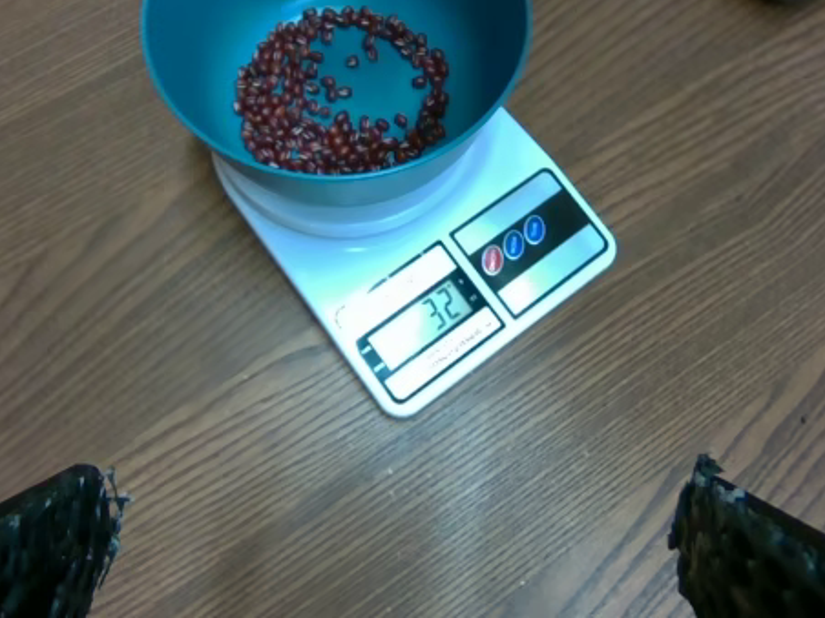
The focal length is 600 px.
### Is the scale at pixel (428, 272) less than 50 cm from the gripper's fingertips? Yes or no?
yes

### How far would my fingertips travel in a straight line to get to the blue bowl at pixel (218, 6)?
around 27.9 cm

